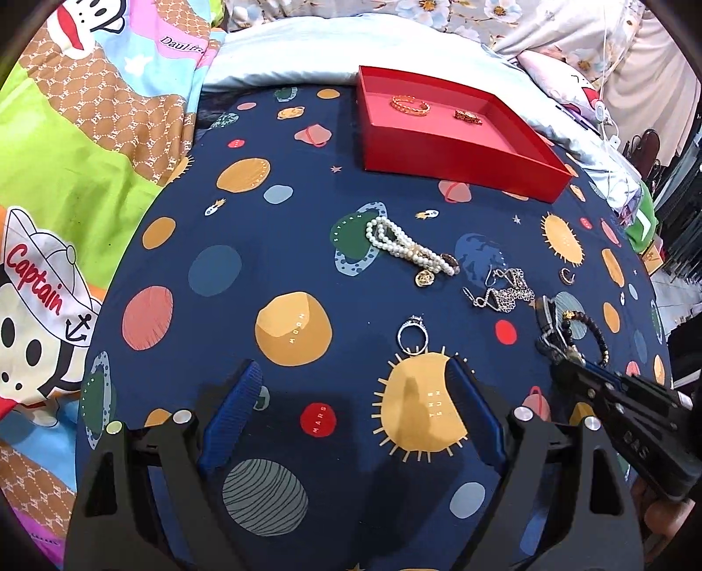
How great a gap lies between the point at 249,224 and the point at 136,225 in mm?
170

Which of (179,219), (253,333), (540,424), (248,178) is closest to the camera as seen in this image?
(540,424)

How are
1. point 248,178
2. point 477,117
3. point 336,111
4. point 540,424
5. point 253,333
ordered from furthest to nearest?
point 477,117
point 336,111
point 248,178
point 253,333
point 540,424

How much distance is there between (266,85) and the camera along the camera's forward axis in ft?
1.10

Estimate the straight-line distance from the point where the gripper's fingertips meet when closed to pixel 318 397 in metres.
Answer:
0.03

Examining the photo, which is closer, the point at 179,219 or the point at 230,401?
the point at 230,401

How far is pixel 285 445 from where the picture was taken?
0.12 m

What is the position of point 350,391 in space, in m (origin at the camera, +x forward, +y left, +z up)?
(0.143, 0.001, -0.059)

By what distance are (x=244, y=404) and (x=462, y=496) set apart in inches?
5.27

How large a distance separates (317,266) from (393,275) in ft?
0.17

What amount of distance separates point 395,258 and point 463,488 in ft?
0.53

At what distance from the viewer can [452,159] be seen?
0.22 meters

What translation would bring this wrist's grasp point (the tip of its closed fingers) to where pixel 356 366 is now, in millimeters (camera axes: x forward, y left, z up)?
(20, -3, -12)

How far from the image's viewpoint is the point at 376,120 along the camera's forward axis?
0.30 meters

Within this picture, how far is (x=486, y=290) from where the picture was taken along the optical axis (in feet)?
0.61

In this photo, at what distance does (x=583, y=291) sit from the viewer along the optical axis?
0.647 ft

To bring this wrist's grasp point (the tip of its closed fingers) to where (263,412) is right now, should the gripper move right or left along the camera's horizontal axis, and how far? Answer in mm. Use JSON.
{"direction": "left", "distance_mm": 48}

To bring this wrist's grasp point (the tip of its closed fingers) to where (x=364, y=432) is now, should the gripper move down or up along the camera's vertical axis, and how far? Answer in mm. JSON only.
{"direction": "down", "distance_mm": 45}

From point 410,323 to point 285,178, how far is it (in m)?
0.17

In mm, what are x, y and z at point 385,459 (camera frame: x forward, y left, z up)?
(125, -18, -95)

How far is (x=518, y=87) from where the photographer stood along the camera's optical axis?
526 millimetres

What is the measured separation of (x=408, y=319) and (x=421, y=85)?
391mm

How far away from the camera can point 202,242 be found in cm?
18.3

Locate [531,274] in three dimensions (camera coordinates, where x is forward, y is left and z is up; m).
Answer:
(0.199, -0.158, 0.009)

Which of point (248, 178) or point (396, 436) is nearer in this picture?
point (396, 436)

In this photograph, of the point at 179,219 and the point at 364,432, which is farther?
the point at 179,219

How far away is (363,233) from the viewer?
0.656 feet
